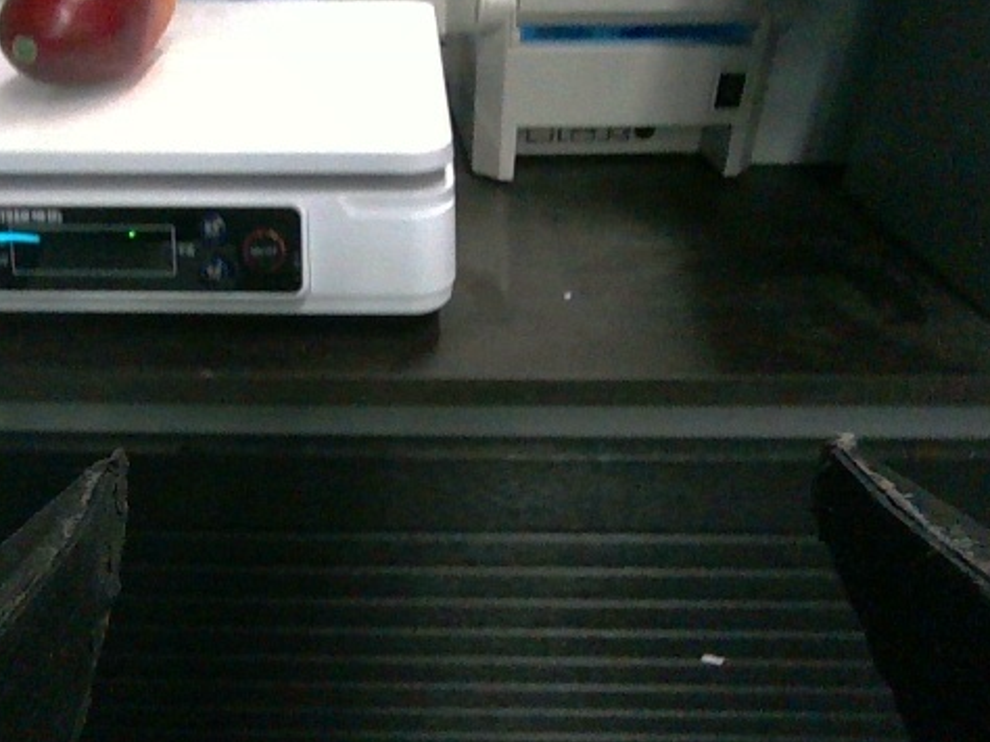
Measured from the fingertips, the white-and-blue printer near column 619, row 15 is 17 in away.
Taken left-right from the claw, the mango near column 84, row 19 is located 6 in left.
Measured along the approach axis, the fingertips are short of the mango near column 84, row 19 by 12 in.
